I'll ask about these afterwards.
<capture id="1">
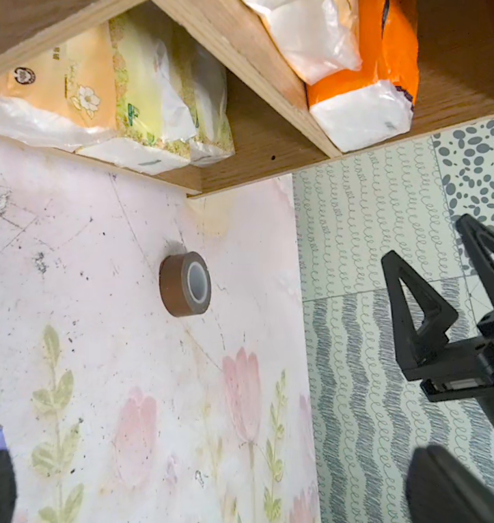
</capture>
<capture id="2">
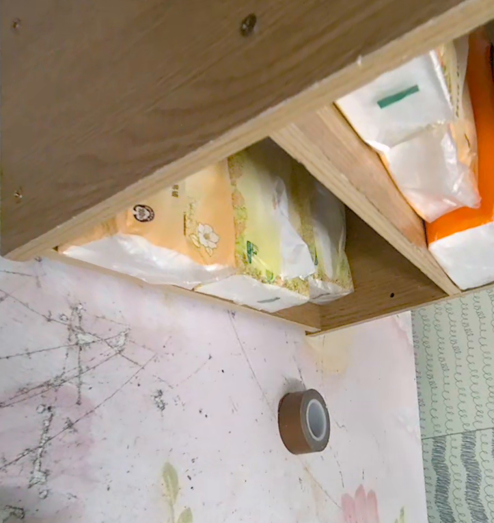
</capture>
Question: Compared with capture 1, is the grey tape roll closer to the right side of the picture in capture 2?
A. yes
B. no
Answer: A

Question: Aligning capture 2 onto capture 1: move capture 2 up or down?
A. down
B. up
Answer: B

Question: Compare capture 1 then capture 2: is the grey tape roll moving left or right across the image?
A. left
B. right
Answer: B

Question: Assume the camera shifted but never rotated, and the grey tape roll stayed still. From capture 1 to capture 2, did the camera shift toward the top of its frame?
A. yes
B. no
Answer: A

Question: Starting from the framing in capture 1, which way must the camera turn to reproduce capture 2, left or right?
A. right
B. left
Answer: B

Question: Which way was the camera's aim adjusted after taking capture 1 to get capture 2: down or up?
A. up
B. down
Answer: A

